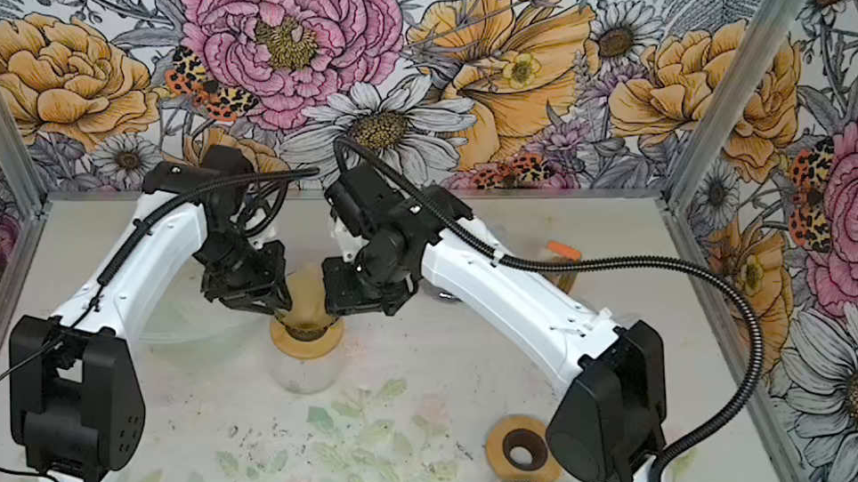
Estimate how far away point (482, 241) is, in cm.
62.7
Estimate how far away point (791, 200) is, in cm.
99.1
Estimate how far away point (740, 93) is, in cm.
108.7
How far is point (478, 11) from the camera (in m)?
1.020
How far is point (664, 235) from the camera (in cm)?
121.0
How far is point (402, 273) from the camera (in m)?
0.731
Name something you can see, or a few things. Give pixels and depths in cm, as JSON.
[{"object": "clear glass carafe", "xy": [303, 376], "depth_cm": 100.5}]
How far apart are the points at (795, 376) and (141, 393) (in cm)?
93.0
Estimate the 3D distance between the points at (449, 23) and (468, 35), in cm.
3.8
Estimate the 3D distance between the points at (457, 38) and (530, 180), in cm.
34.7
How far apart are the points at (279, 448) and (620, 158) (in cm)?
81.4
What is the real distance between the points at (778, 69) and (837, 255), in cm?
30.6
